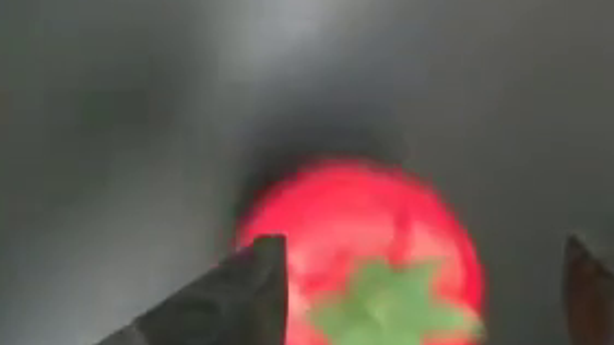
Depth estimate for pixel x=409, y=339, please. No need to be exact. 0.17 m.
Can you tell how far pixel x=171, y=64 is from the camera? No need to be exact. 0.21 m.
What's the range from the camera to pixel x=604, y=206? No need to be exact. 0.24 m.
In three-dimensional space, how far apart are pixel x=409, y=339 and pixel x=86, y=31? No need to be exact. 0.12 m.
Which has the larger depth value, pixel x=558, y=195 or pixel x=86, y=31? Pixel x=558, y=195.
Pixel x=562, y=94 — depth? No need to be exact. 0.23 m.
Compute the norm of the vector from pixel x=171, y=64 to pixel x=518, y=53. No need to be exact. 0.11 m.
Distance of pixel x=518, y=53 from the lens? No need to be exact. 0.23 m.
